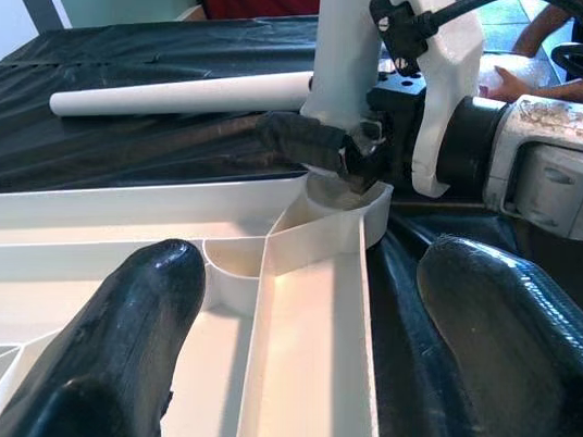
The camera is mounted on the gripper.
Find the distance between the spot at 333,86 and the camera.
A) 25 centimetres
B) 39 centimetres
A)
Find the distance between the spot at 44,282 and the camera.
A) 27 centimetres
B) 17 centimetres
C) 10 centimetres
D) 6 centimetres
A)
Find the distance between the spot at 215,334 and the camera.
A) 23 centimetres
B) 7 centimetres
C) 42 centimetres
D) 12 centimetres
A)
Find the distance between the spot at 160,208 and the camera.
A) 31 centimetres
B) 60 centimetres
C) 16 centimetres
A)
